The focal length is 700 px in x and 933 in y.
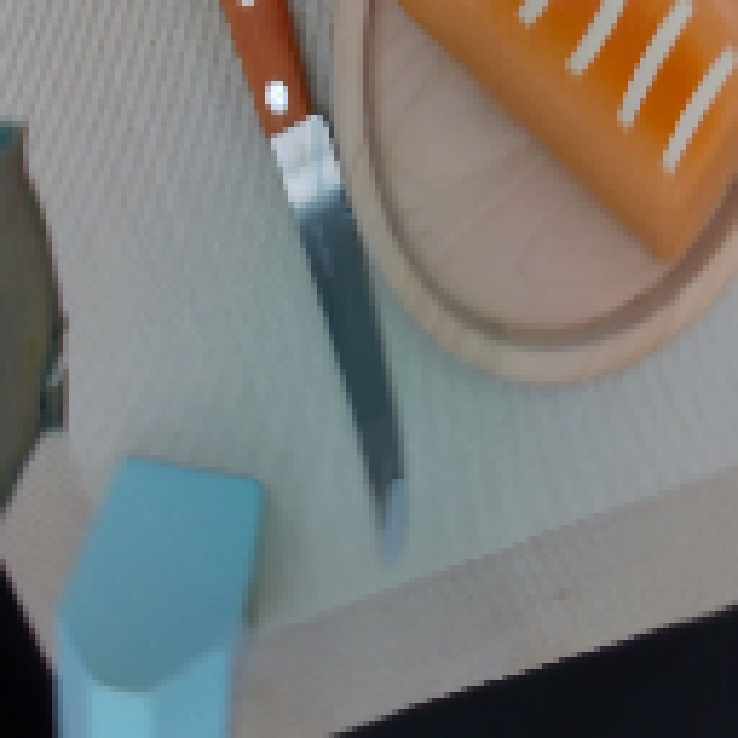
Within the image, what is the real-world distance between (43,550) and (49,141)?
0.10 metres

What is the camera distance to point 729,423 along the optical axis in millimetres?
218

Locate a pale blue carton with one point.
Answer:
(158, 590)

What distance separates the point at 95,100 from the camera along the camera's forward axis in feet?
0.59

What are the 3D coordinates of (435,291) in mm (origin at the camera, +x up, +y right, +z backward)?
(18, 19, -196)

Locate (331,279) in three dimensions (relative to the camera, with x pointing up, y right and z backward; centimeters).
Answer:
(2.1, -1.1, -19.8)

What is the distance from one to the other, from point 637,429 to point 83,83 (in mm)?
174

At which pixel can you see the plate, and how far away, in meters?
[533,291], 0.200 meters

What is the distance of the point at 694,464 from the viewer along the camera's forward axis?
0.22 m

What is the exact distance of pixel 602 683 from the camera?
0.814 ft

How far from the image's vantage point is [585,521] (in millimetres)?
230

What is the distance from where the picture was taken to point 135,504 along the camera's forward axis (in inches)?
8.26

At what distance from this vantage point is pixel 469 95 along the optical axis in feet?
0.60

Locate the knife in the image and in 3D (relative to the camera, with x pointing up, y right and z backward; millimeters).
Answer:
(343,291), at (18, -7, -200)

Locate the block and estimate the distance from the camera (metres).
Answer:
[590, 89], 0.163 metres

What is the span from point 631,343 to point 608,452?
0.125 ft

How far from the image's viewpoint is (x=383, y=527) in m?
0.23
